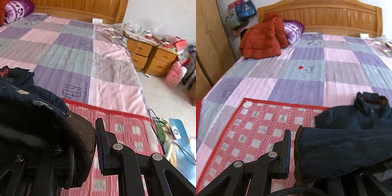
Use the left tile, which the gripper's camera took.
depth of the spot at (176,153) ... 0.642 m
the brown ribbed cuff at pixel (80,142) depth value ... 0.076 m
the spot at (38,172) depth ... 0.053 m
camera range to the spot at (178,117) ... 1.463 m
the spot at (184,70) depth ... 1.678 m
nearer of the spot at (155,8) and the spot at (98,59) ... The spot at (98,59)
